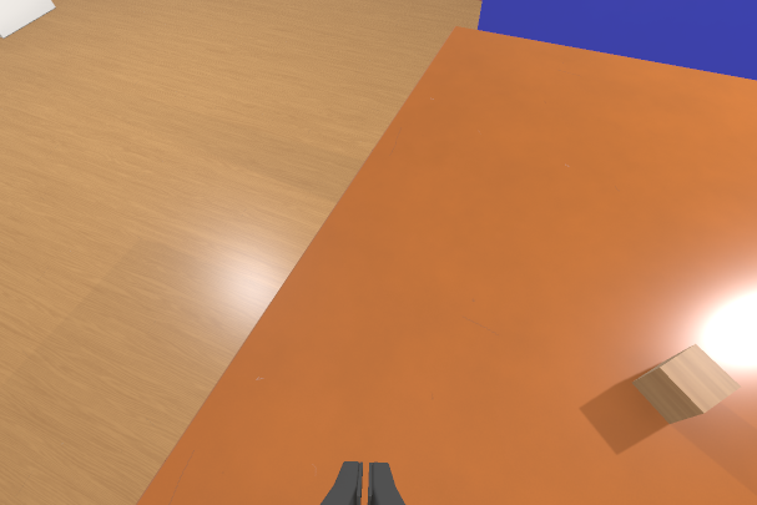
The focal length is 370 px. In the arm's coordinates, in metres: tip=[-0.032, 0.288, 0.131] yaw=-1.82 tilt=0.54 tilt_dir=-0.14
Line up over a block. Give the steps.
Block: pixel (686, 385)
Going straight down, the gripper lands at: (371, 480)
Offset right in the picture ≈ 0.159 m
Offset up in the picture ≈ 0.046 m
Picture right, in the arm's axes = (cos(yaw), sin(yaw)) = (cos(-1.82), sin(-1.82)) = (-0.247, -0.969)
Picture up, in the arm's axes = (-sin(yaw), cos(yaw)) = (0.969, -0.247)
Move = offset right × picture right + offset up × picture up = 0.159 × (-0.247, -0.969) + 0.046 × (0.969, -0.247) = (0.005, -0.165) m
Target = tip + move = (-0.032, 0.288) + (0.005, -0.165) = (-0.027, 0.123) m
Distance to move = √(0.005² + (-0.165)²) = 0.165 m
Lined up to begin with (within 0.02 m)? 0.165 ≥ 0.02, so no
